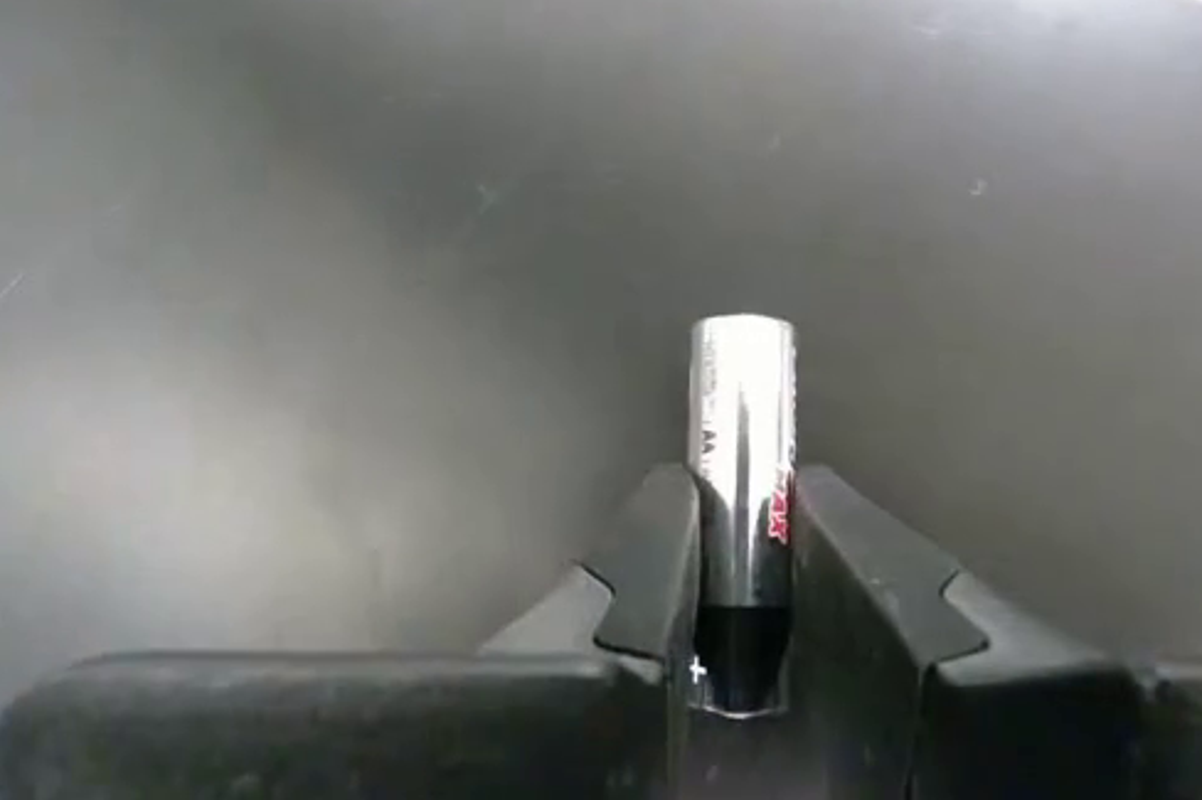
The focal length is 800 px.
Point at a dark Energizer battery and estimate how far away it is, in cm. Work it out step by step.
Pixel: (742, 345)
Opposite edges: (741, 316), (741, 715)
Apparent size = 715 − 316 = 399 px
Actual size ≈ 4.8 cm
Distance = focal length × actual size ÷ apparent size = 800 × 4.8 ÷ 399 = 9.6 cm
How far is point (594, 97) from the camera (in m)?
0.132
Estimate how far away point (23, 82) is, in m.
0.142
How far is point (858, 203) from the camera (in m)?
0.124
